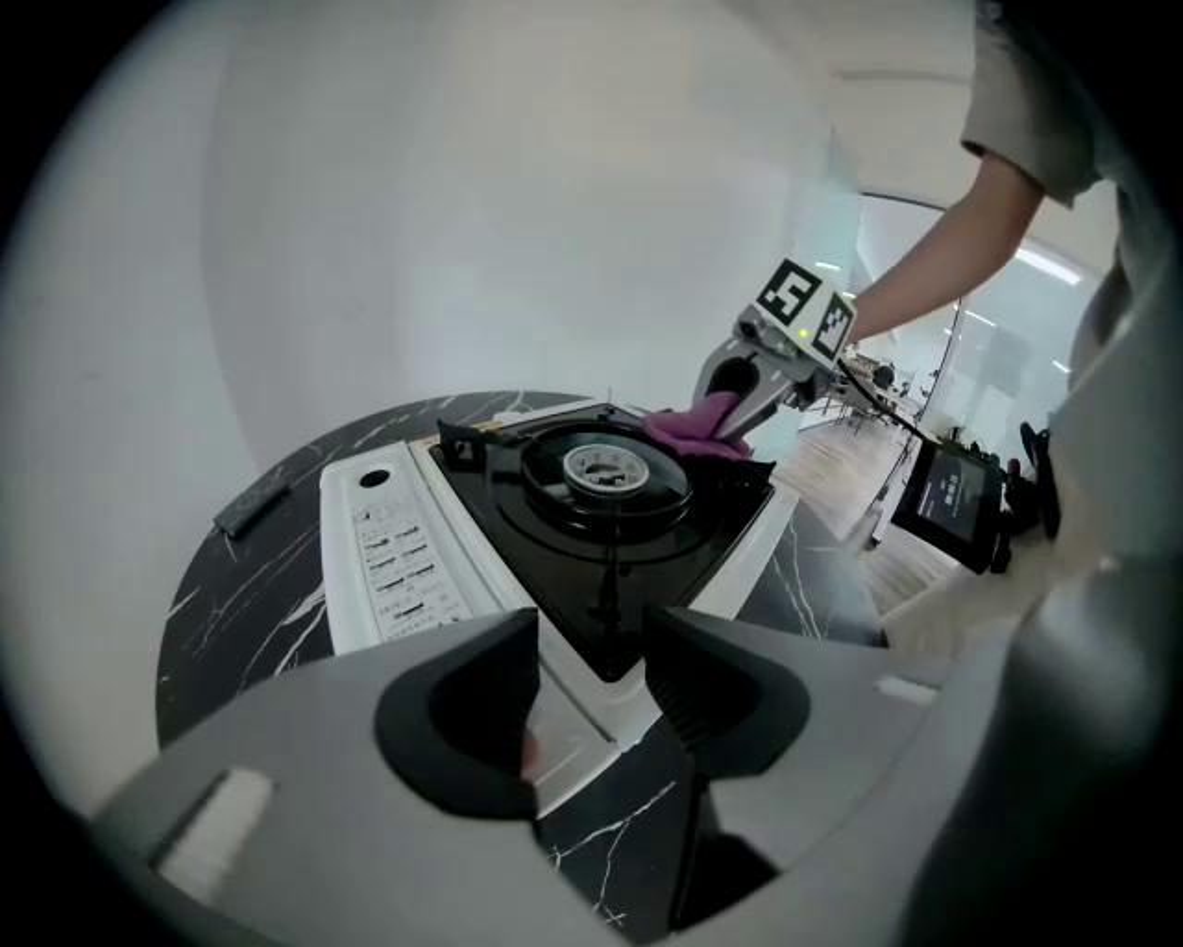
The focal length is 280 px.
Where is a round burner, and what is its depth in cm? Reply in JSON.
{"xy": [594, 468], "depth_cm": 22.8}
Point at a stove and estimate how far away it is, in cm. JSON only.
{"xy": [564, 515], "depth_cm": 16.6}
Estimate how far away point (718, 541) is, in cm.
16.4
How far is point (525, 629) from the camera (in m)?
0.095
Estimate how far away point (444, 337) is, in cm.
64.9
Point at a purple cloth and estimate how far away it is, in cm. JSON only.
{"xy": [688, 431], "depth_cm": 26.8}
